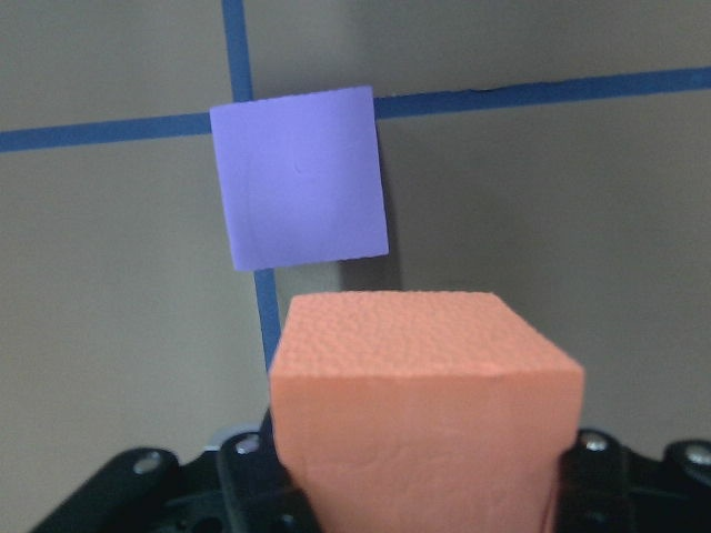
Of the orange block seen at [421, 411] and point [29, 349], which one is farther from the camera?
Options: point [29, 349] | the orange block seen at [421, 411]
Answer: point [29, 349]
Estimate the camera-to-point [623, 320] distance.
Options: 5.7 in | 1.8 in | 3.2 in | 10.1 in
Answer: 10.1 in
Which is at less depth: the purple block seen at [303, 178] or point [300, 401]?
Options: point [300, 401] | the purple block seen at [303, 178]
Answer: point [300, 401]
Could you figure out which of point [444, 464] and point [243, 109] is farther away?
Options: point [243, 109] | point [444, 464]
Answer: point [243, 109]
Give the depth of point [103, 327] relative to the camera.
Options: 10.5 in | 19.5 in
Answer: 10.5 in
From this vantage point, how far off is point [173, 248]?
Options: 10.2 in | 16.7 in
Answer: 10.2 in
